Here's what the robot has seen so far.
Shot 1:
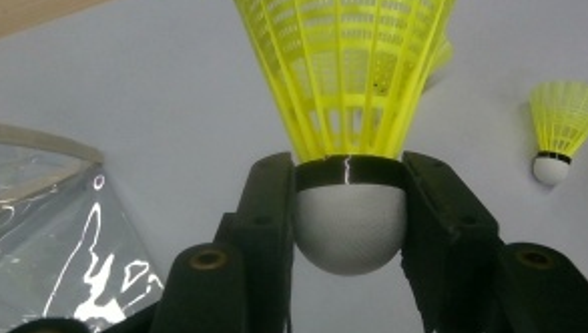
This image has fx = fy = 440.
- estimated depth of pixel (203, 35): 35.1 cm
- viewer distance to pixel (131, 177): 29.9 cm
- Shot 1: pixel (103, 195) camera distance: 29.0 cm
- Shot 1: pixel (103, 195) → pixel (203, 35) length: 14.9 cm
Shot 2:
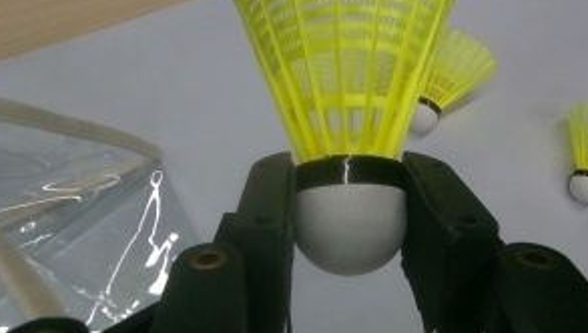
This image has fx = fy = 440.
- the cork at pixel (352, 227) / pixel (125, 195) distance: 24.8 cm
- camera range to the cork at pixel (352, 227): 8.8 cm
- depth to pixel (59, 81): 32.4 cm
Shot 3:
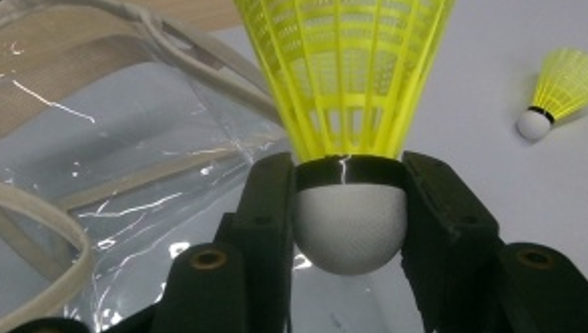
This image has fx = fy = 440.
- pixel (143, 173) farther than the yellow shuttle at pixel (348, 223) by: 25.6 cm
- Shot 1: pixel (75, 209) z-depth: 28.2 cm
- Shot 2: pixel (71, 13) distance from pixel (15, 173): 15.1 cm
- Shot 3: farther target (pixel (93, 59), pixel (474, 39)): pixel (474, 39)
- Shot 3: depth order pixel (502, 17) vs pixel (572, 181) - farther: pixel (502, 17)
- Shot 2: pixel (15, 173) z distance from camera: 29.0 cm
